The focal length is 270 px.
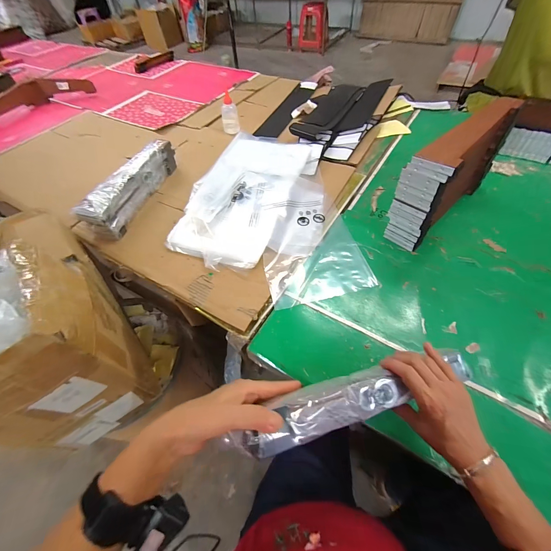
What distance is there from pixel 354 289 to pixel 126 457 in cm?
48.6

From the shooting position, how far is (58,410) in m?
0.456

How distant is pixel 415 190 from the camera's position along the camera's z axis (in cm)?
54.8

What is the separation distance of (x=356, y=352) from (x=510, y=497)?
0.263 m

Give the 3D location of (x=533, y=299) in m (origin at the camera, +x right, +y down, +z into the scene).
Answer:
(0.509, 0.048, 0.529)

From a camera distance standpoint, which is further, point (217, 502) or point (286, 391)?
point (217, 502)

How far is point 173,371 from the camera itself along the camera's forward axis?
2.303 feet

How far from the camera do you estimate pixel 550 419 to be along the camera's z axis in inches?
16.95

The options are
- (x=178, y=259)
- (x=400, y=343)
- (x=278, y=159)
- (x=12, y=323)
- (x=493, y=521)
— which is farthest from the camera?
(x=278, y=159)

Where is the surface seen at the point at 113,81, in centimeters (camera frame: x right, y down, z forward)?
(-75.6, -90.7, 125.6)

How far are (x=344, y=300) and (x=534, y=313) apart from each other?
0.357 m

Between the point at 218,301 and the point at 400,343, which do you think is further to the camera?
the point at 218,301

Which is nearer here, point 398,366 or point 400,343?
point 398,366

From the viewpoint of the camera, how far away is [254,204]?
74.0cm

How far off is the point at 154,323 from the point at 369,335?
0.670m

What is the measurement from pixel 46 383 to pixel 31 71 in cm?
187.8

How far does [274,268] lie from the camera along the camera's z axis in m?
0.645

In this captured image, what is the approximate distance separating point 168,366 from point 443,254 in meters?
0.738

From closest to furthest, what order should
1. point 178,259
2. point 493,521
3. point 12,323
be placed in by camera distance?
point 493,521, point 12,323, point 178,259

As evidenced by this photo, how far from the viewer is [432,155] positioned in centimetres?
51.2

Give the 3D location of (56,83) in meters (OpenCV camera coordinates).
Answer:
(-0.963, -0.842, 1.178)

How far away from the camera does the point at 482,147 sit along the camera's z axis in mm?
608

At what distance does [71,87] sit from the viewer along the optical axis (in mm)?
1210
